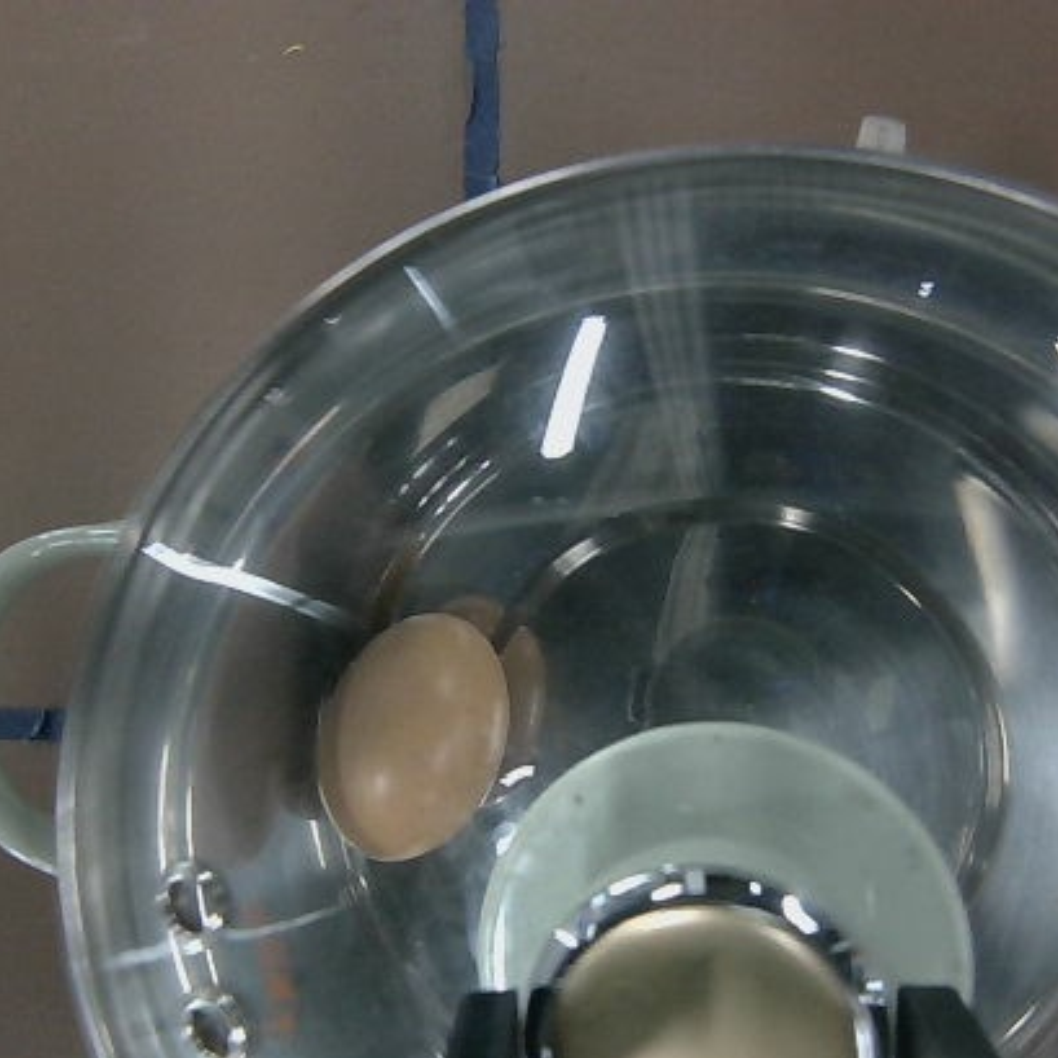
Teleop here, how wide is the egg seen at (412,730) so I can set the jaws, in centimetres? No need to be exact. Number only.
4
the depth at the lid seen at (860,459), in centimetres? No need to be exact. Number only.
27
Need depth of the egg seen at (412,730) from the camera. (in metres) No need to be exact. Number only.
0.27
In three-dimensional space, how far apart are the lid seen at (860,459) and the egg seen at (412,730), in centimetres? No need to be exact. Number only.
12
